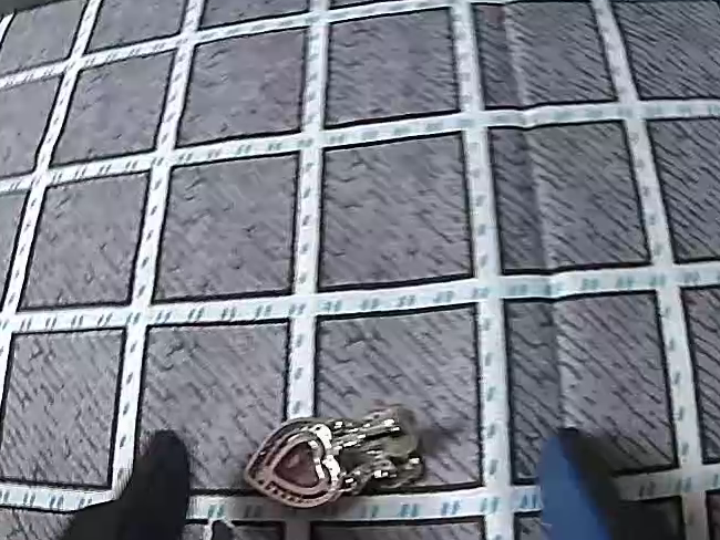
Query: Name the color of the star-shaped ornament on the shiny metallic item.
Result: The ornament is heart-shaped, with a reddish center.
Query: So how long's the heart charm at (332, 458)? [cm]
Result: 3.5 centimeters
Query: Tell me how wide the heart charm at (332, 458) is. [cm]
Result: 1.6 centimeters
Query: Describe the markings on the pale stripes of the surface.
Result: Small teal dashes
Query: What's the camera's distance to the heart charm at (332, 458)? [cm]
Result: 12.8 centimeters
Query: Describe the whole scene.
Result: A shiny metallic item with a heart-shaped ornament lies on a gray surface crossed by pale lines. Two dark gripper tips, one with a blue side, reach in from the bottom on either side of it. The rest of the surface in view is clear.
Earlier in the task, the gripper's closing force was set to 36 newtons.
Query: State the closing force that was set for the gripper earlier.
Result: The gripper's closing force was set to 36 newtons.
